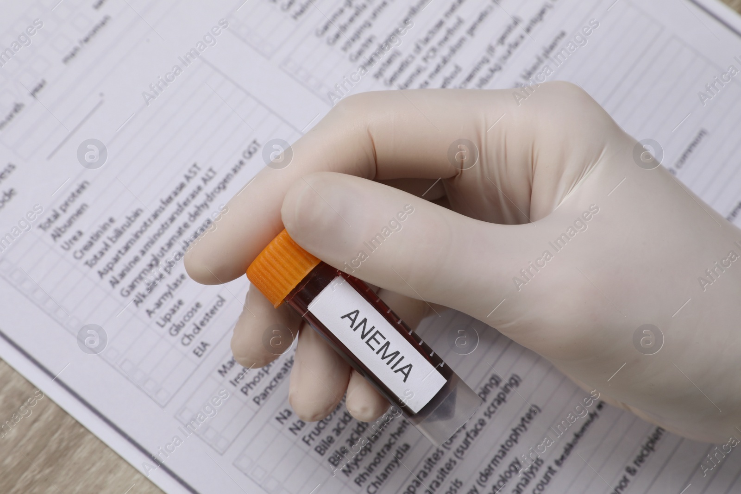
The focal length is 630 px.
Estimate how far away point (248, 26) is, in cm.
21.5
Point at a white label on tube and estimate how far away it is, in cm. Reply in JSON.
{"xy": [377, 344], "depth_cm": 15.3}
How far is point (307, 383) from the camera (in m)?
0.185
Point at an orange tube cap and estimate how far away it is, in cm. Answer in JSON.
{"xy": [280, 268], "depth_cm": 15.4}
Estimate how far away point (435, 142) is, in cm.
18.0
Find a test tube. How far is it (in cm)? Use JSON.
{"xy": [367, 336], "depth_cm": 15.3}
